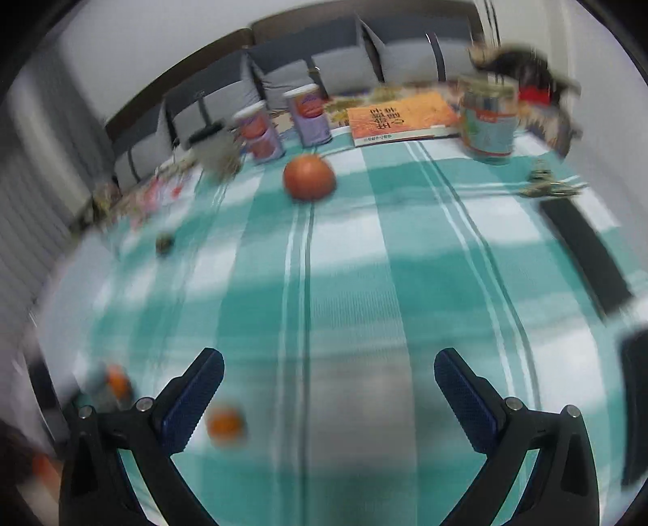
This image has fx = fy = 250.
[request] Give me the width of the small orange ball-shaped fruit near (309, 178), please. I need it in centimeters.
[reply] 6.3 cm
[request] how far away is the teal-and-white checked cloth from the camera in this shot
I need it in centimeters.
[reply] 21.8 cm
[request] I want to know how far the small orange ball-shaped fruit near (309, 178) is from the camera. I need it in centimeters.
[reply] 28.2 cm
